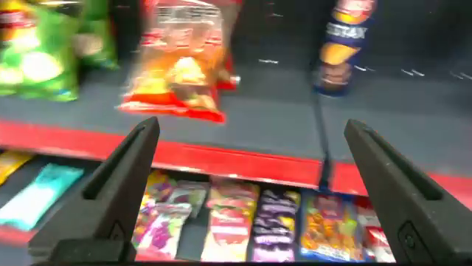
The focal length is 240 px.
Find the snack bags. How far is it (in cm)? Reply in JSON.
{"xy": [177, 81], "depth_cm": 39.1}
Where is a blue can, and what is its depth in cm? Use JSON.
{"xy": [343, 44], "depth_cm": 40.9}
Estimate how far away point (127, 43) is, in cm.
61.9
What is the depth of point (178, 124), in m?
0.392
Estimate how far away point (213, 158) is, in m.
0.354
